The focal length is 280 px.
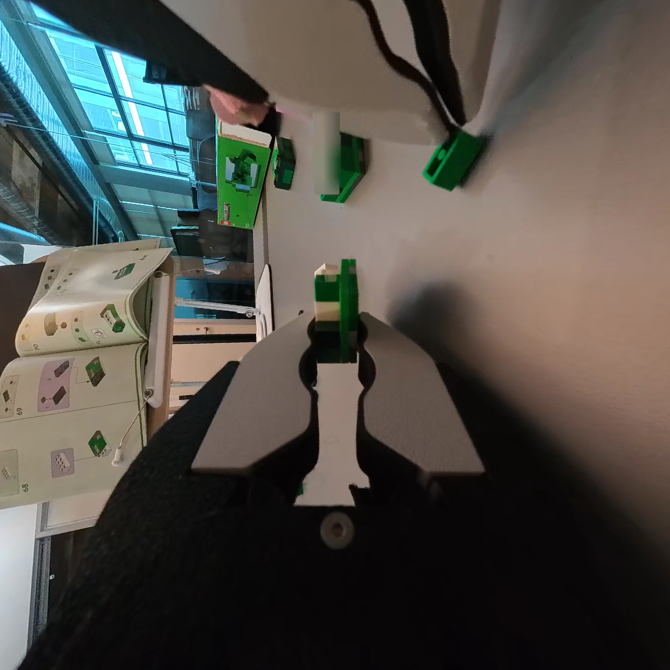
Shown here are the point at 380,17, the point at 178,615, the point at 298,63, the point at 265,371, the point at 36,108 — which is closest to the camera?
the point at 178,615

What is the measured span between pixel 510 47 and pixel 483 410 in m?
0.105

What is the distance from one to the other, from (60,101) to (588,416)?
20.994 feet

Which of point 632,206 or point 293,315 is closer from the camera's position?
point 632,206

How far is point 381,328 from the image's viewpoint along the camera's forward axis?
4.46 inches

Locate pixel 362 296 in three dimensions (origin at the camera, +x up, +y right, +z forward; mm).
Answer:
(23, 17, 168)

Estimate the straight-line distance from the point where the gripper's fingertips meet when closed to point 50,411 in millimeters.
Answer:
438

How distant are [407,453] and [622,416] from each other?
4.6 centimetres

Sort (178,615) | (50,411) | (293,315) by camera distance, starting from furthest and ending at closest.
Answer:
(50,411), (293,315), (178,615)

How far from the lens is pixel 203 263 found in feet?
12.273

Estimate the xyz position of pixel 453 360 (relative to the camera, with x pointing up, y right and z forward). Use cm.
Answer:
(-1.0, 4.4, 10.3)

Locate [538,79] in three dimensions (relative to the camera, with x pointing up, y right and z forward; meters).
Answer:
(0.068, 0.054, 0.075)

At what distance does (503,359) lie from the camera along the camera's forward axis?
8.6cm

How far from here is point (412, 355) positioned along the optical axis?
3.87 inches

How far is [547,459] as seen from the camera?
74 millimetres

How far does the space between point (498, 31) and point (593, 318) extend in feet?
0.300

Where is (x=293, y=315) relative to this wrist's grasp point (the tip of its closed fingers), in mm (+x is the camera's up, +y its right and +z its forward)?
(13, -48, 177)

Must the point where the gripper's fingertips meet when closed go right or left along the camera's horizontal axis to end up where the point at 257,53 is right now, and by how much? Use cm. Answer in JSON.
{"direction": "left", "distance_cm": 1.7}

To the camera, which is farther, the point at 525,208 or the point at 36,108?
the point at 36,108

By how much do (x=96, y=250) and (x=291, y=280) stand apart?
38.6cm

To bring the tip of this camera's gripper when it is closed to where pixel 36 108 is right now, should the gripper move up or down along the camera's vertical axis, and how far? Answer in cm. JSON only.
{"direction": "up", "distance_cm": 269.9}

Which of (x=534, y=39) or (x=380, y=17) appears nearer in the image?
(x=534, y=39)

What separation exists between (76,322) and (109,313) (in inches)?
1.98

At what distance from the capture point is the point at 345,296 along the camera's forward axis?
9.8 cm

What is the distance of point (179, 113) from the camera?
14.853ft

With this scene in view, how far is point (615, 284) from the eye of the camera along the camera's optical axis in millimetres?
61

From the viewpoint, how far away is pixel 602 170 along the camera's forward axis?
63 mm
